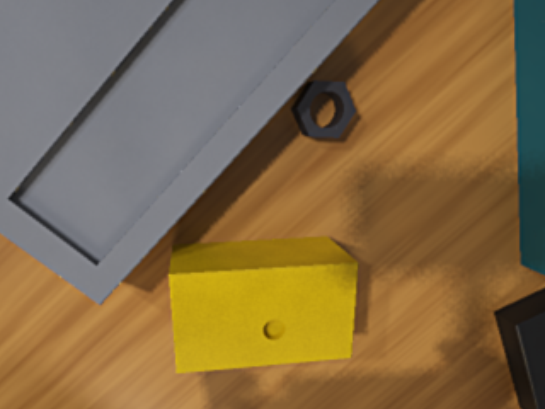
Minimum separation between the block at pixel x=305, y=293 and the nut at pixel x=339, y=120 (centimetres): 4
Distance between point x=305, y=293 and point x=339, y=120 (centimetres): 6
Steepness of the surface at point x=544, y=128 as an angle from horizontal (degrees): 90
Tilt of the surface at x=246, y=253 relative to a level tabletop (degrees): 90
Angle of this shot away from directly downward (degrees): 16
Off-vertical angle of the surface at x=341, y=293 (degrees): 90
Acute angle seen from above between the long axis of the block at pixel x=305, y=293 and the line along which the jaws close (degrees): 1
